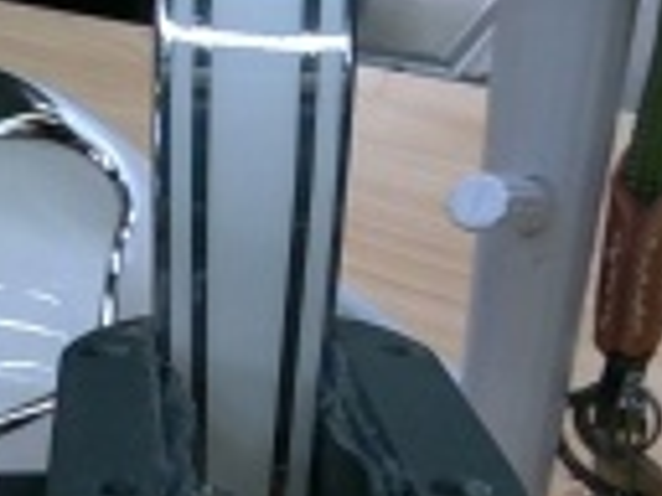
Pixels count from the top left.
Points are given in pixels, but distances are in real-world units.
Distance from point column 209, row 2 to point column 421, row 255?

About 0.313 meters apart.

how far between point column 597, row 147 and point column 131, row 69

They're about 0.366 meters apart.

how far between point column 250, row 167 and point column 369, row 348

Close to 0.022 meters.

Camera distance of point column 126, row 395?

Roughly 0.088 meters from the viewpoint.

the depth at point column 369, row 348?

0.104 meters from the camera.

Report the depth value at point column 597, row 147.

I'd say 0.182 meters.

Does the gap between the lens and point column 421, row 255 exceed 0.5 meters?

no

